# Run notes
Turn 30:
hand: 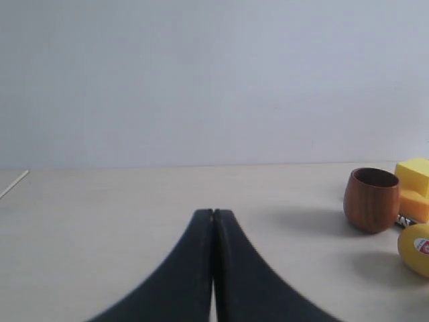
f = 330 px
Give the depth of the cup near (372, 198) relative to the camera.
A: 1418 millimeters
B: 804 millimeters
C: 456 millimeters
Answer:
C
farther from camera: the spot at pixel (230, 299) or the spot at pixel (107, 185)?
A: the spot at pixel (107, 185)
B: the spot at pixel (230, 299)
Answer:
A
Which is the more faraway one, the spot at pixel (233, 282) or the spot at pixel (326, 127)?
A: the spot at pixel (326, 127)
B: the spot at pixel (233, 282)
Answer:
A
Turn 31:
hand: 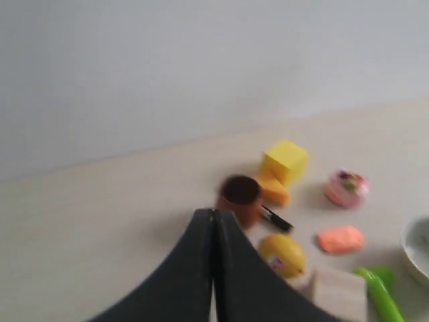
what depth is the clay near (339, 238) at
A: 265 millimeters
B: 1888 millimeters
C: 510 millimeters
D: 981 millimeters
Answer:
C
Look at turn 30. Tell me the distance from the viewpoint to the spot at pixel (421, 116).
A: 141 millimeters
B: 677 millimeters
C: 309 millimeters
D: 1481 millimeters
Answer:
B
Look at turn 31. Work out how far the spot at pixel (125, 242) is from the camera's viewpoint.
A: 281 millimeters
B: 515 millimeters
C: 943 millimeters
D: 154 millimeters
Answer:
B
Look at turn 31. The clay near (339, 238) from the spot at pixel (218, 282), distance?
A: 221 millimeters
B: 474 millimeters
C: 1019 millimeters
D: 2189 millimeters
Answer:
B
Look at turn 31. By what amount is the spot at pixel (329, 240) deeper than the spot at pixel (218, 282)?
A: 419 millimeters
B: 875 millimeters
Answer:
A
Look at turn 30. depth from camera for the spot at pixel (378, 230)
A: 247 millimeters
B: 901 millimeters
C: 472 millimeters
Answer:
C
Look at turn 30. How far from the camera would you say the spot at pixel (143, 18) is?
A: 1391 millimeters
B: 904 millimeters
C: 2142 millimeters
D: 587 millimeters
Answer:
D
